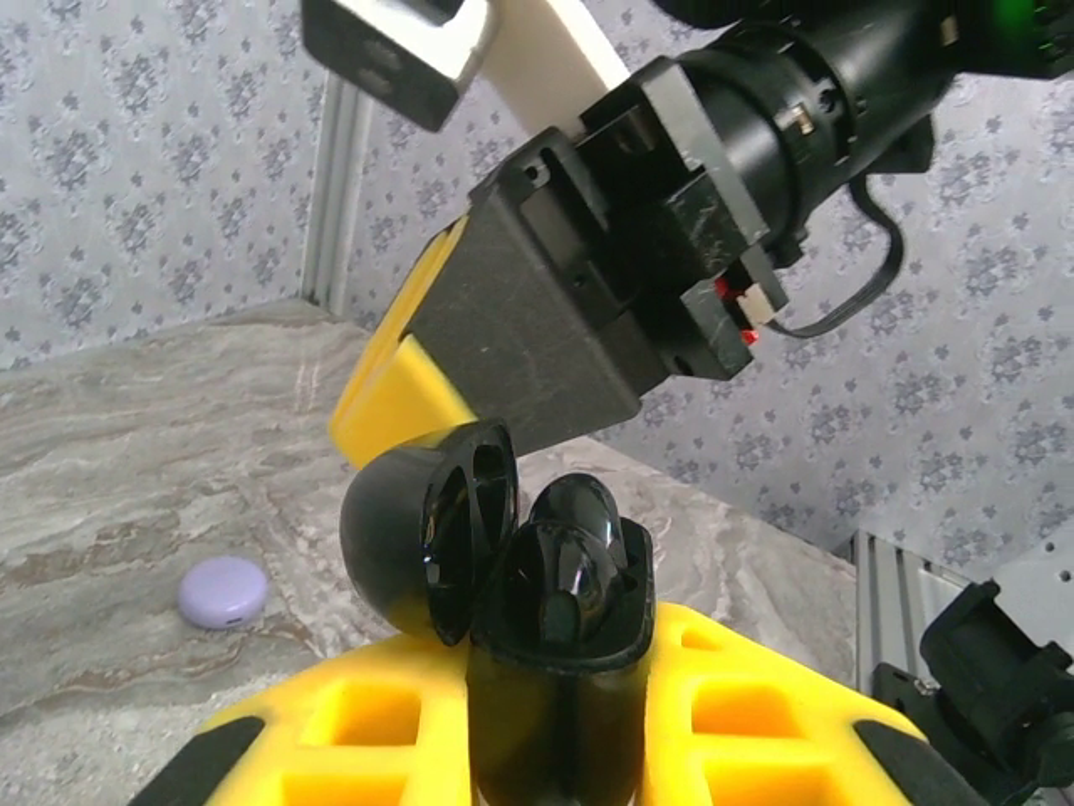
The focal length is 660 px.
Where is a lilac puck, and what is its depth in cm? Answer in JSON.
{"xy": [224, 591], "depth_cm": 39.0}
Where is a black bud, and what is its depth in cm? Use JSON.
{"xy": [571, 563], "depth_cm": 7.0}
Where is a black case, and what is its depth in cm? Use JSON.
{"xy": [546, 758], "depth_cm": 6.7}
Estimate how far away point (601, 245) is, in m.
0.154
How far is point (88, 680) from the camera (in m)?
0.341
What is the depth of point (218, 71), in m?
0.641
